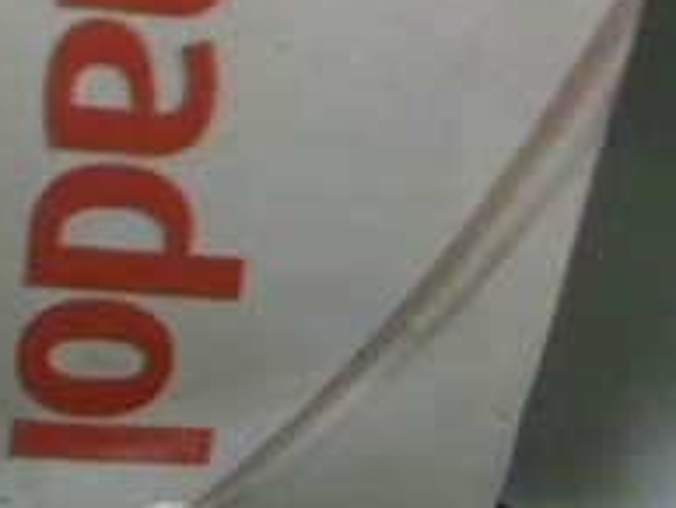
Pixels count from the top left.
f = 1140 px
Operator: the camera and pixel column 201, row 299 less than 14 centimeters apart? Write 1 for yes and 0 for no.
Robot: 1
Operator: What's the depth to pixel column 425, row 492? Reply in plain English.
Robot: Around 8 centimeters.
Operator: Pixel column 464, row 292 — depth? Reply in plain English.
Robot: That's 7 centimeters.
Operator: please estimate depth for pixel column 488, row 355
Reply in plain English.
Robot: 8 centimeters or so.
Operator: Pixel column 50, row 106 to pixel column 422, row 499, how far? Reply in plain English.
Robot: That's roughly 4 centimeters.
